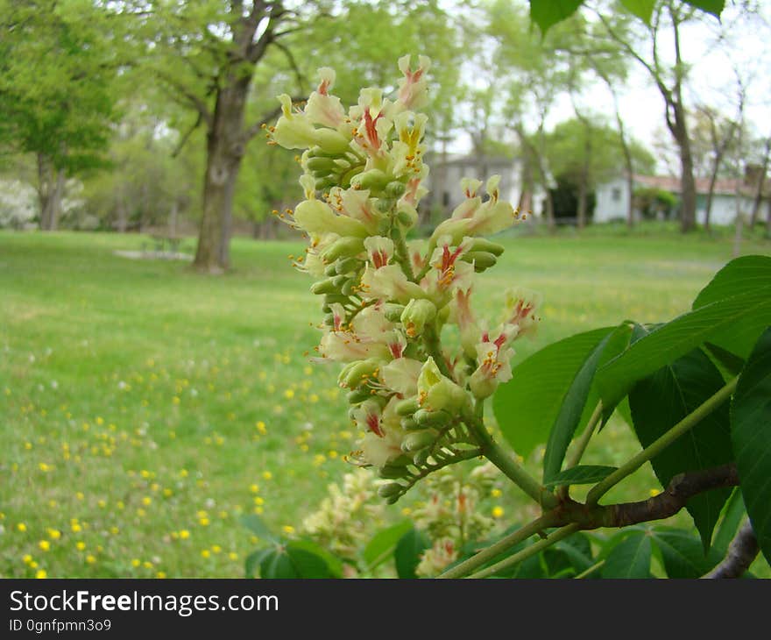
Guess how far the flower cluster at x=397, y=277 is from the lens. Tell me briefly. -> Roughly 413 mm.
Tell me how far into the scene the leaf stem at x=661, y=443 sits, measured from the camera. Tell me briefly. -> It's roughly 412 mm from the lens.
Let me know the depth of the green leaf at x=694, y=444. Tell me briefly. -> Maybe 428 mm.
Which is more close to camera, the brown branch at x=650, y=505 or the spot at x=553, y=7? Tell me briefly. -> The brown branch at x=650, y=505 is closer to the camera.
